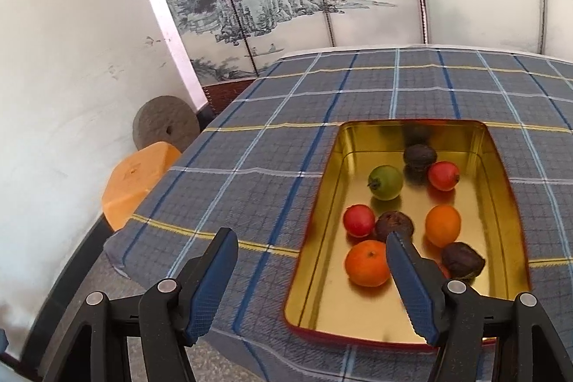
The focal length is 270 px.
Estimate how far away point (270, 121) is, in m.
0.450
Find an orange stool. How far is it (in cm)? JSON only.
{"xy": [139, 172], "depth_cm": 74.8}
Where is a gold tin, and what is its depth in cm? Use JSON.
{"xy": [325, 308], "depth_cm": 19.9}
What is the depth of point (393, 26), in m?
0.926
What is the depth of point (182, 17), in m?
1.318
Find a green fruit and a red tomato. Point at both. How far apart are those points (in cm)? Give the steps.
Green fruit: at (385, 182), depth ≈ 25.2 cm
Red tomato: at (358, 217), depth ≈ 23.2 cm
Offset across the image ≈ 4.2 cm
Depth offset = 25.2 - 23.2 = 2.0 cm
Total distance = √(offset across the image² + depth offset²) = √(4.2² + 2.0²) = 4.7 cm
